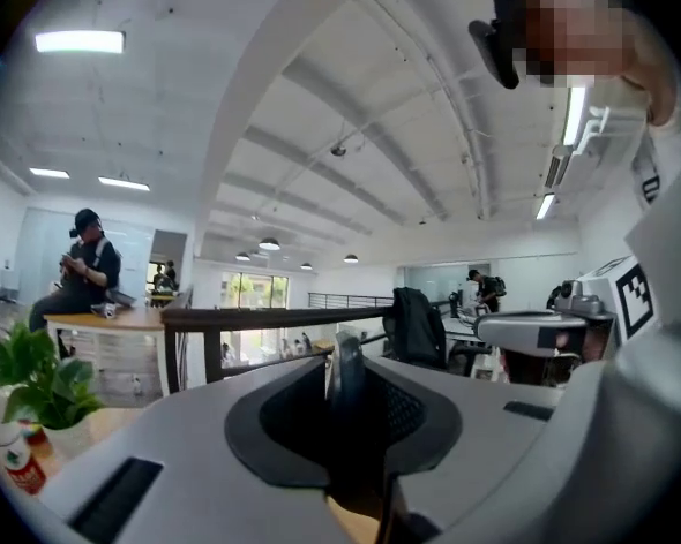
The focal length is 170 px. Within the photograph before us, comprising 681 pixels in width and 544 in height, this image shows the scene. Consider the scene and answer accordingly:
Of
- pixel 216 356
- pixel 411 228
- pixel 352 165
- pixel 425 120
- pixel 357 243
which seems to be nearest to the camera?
pixel 216 356

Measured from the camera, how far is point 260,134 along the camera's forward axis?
2.524 metres

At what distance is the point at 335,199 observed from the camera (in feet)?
16.267

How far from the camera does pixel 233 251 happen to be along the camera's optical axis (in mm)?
6416

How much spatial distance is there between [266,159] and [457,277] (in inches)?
272.37

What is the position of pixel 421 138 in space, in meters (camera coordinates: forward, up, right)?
(2.456, 2.319, 1.415)

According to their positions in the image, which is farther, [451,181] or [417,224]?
[417,224]

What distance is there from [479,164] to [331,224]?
4959 millimetres

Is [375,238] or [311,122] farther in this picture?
[375,238]

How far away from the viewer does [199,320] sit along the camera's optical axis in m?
0.480

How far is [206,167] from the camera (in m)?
1.213

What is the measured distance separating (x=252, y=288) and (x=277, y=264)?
1.402 meters

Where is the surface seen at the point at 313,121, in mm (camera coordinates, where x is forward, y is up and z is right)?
(2341, 2482, -437)

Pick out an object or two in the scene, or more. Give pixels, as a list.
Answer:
- calculator (345, 371)

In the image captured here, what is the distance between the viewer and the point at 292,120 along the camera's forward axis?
90.42 inches

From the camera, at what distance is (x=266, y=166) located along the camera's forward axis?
338.3 cm

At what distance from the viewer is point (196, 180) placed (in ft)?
11.175

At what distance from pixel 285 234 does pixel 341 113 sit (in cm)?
536.5
